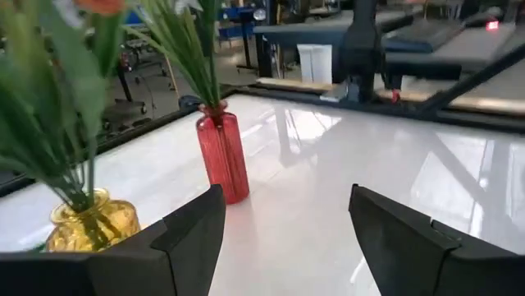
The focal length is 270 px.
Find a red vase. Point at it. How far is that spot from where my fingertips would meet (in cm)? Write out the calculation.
Where the fingertips would meet: pixel (289, 197), depth ≈ 11.0 cm
Red vase: pixel (217, 126), depth ≈ 32.4 cm
Ahead = object depth - fingertip depth = 32.4 - 11.0 = 21.4 cm
Right of the fingertips ≈ -6.7 cm
Down from the fingertips ≈ -4.9 cm
Total distance = sqrt(ahead^2 + right^2 + down^2) = sqrt(21.4^2 + (-6.7)^2 + (-4.9)^2) = 23.0 cm
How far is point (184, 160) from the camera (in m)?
0.479
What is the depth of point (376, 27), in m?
0.514
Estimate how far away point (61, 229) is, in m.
0.218
